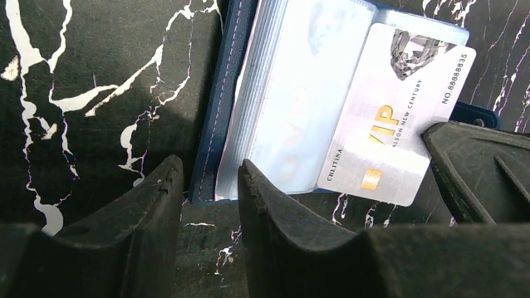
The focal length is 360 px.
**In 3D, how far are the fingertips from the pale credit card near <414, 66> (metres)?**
0.107 metres

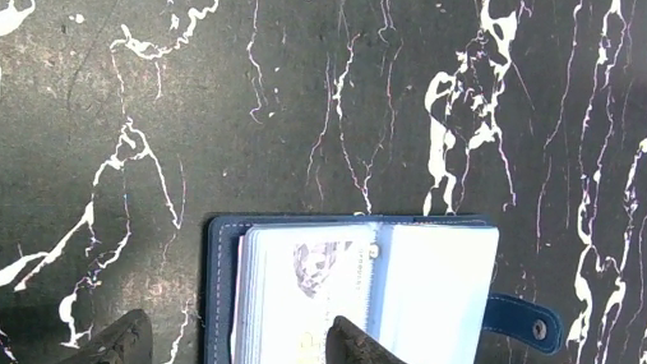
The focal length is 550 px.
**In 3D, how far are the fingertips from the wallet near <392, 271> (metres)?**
0.110 metres

